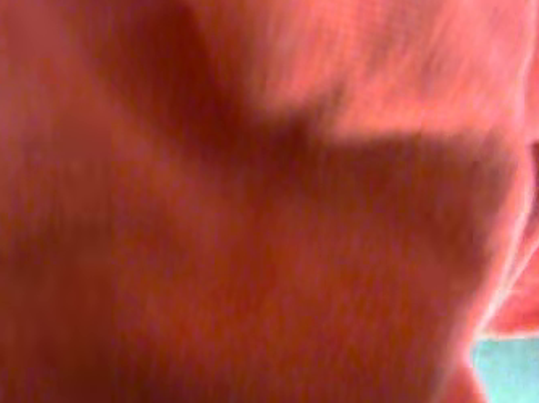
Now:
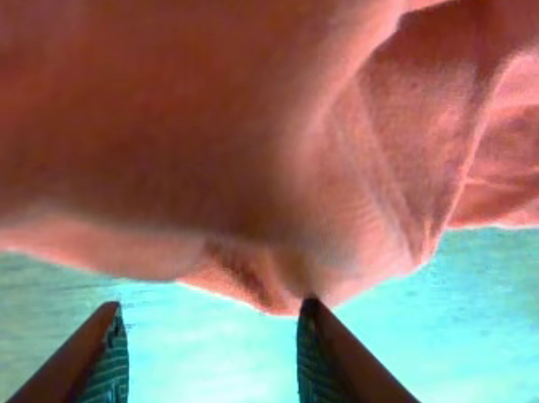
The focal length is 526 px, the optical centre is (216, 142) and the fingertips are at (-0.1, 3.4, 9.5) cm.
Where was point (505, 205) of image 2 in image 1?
out of view
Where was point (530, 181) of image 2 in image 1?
out of view
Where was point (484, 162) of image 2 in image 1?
[530, 275]
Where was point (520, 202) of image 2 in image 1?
out of view
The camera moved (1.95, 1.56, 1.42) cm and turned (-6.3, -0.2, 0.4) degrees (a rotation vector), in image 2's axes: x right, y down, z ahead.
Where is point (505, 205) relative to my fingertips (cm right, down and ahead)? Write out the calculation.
Same point in image 1: out of view, so can't triangulate
Depth ≈ 13.0 cm
Right of the camera = (x − centre x) × depth ÷ focal length = (505 − 216) × 13.0 ÷ 526 = 7.1 cm
Down from the camera = (y − centre y) × depth ÷ focal length = (205 − 142) × 13.0 ÷ 526 = 1.6 cm
From the fingertips = (right, down, depth) − fingertips = (7.1, 1.6, 13.0) − (-0.1, 3.4, 9.5) = (7.2, -1.8, 3.5) cm
Would the fingertips close on that exact spot? no
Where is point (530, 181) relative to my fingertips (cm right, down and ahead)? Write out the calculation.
Same point in image 1: out of view, so can't triangulate
Depth ≈ 13.0 cm
Right of the camera = (x − centre x) × depth ÷ focal length = (530 − 216) × 13.0 ÷ 526 = 7.8 cm
Down from the camera = (y − centre y) × depth ÷ focal length = (181 − 142) × 13.0 ÷ 526 = 1.0 cm
From the fingertips = (right, down, depth) − fingertips = (7.8, 1.0, 13.0) − (-0.1, 3.4, 9.5) = (7.9, -2.4, 3.5) cm
Would the fingertips close on that exact spot? no
